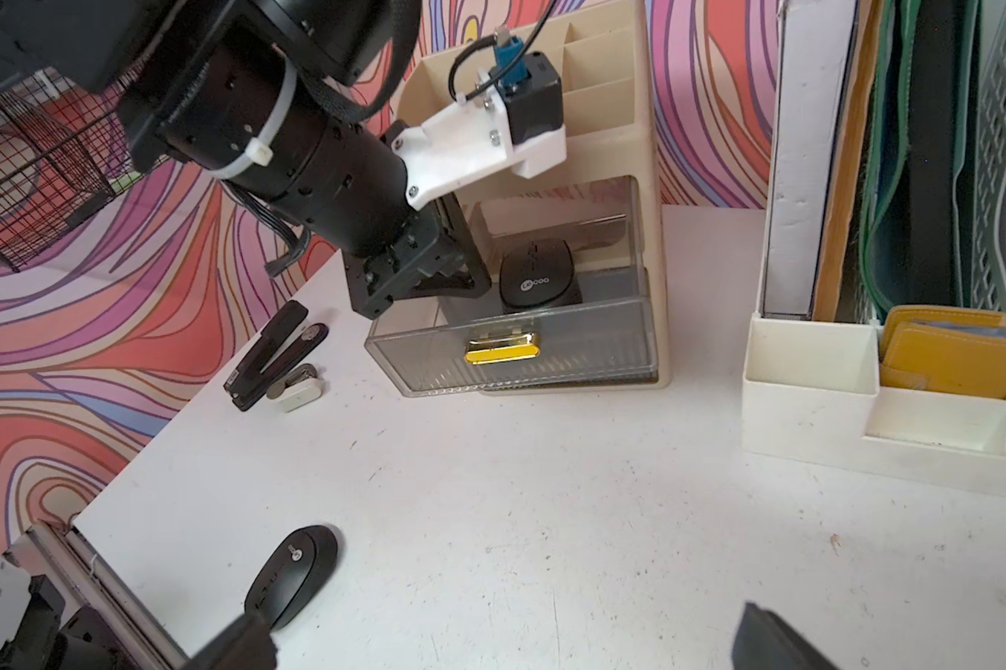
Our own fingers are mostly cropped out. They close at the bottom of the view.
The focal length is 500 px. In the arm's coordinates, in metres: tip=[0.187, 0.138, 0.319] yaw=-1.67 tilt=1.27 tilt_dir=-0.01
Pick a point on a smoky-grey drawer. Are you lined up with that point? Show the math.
Smoky-grey drawer: pixel (592, 342)
Where the gripper would land if it went straight down: below the picture
Offset right in the picture ≈ 0.018 m
Offset up in the picture ≈ 0.192 m
Picture right, in the arm's axes = (cos(yaw), sin(yaw)) = (cos(-1.67), sin(-1.67)) = (-0.099, -0.995)
Picture up, in the arm's axes = (-sin(yaw), cos(yaw)) = (0.995, -0.099)
Move = offset right · picture right + offset up · picture up = 0.018 · (-0.099, -0.995) + 0.192 · (0.995, -0.099) = (0.189, -0.037) m
Goal = tip + move = (0.187, 0.138) + (0.189, -0.037) = (0.376, 0.101) m
Distance to move = √(0.189² + (-0.037)²) = 0.193 m
Lined up (within 0.02 m)? 0.193 ≥ 0.02, so no
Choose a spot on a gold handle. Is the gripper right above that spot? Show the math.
Gold handle: pixel (507, 354)
Where the gripper would land if it went straight down: below the picture
Offset right in the picture ≈ -0.036 m
Offset up in the picture ≈ 0.192 m
Picture right, in the arm's axes = (cos(yaw), sin(yaw)) = (cos(-1.67), sin(-1.67)) = (-0.099, -0.995)
Picture up, in the arm's axes = (-sin(yaw), cos(yaw)) = (0.995, -0.099)
Move = offset right · picture right + offset up · picture up = -0.036 · (-0.099, -0.995) + 0.192 · (0.995, -0.099) = (0.195, 0.017) m
Goal = tip + move = (0.187, 0.138) + (0.195, 0.017) = (0.382, 0.155) m
Distance to move = √(0.195² + 0.017²) = 0.196 m
Lined up (within 0.02 m)? 0.196 ≥ 0.02, so no
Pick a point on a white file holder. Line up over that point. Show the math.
White file holder: pixel (978, 412)
Where the gripper would land if it went straight down: below the picture
Offset right in the picture ≈ 0.278 m
Offset up in the picture ≈ 0.200 m
Picture right, in the arm's axes = (cos(yaw), sin(yaw)) = (cos(-1.67), sin(-1.67)) = (-0.099, -0.995)
Picture up, in the arm's axes = (-sin(yaw), cos(yaw)) = (0.995, -0.099)
Move = offset right · picture right + offset up · picture up = 0.278 · (-0.099, -0.995) + 0.200 · (0.995, -0.099) = (0.171, -0.296) m
Goal = tip + move = (0.187, 0.138) + (0.171, -0.296) = (0.358, -0.158) m
Distance to move = √(0.171² + (-0.296)²) = 0.342 m
Lined up before the move (within 0.02 m)? 0.342 ≥ 0.02, so no
